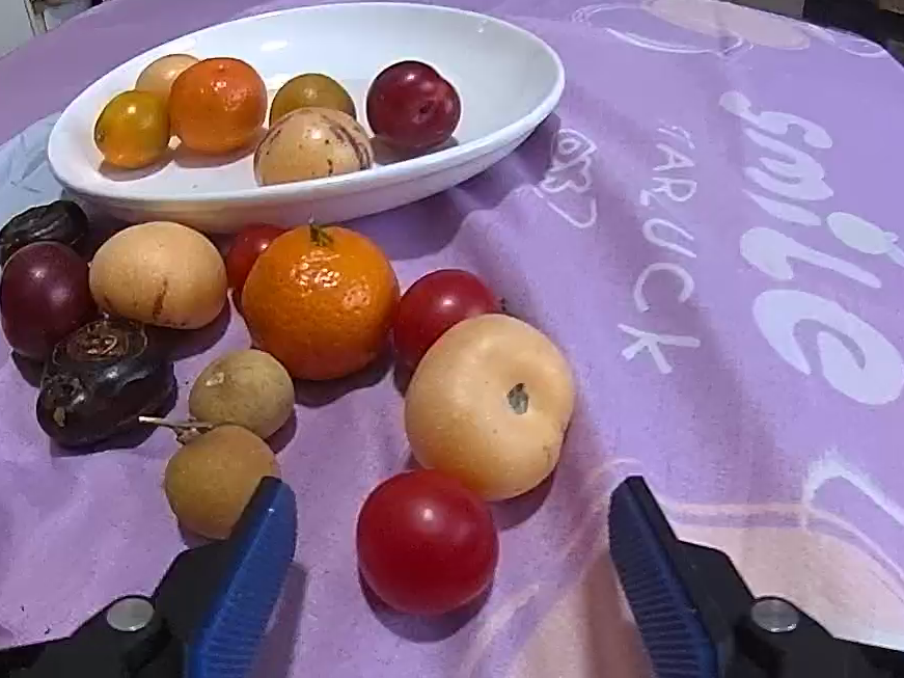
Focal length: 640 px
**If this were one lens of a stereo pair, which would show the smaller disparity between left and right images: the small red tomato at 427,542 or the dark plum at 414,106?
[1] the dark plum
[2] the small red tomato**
1

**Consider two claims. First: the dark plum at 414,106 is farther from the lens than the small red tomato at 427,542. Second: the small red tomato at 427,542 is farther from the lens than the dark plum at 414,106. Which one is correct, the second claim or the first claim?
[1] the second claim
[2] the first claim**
2

